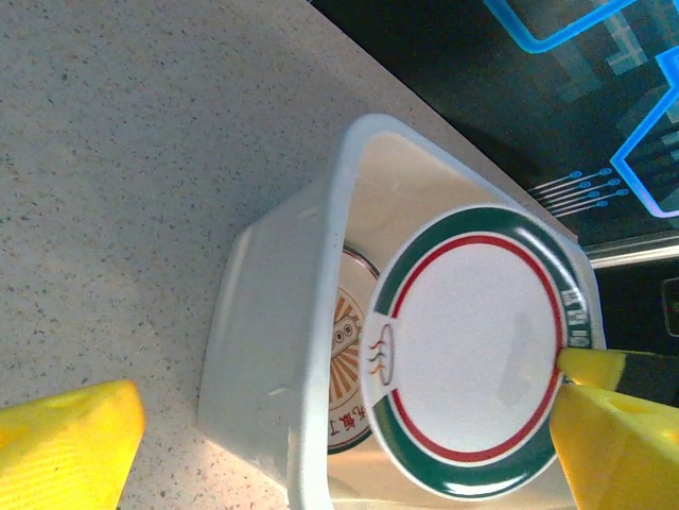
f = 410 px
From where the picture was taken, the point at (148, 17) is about 13.6 in away.
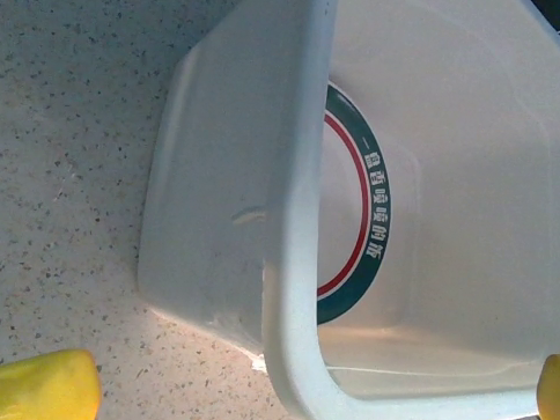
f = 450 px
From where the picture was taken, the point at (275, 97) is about 6.0 in away.
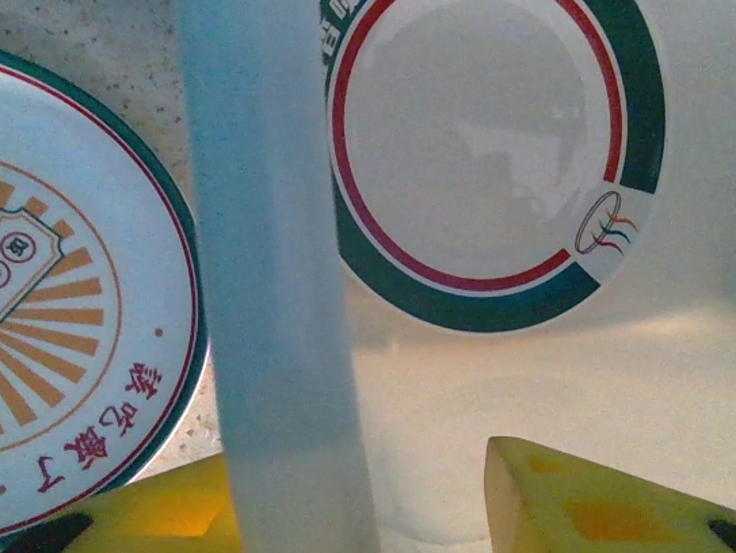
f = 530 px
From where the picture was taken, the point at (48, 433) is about 8.1 in away.
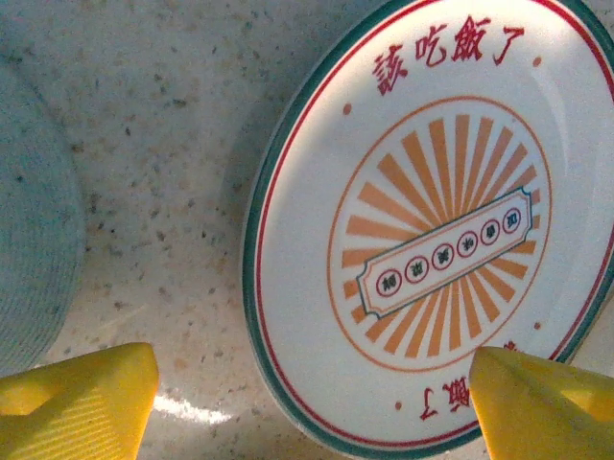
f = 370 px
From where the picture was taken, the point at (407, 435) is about 6.0 in away.
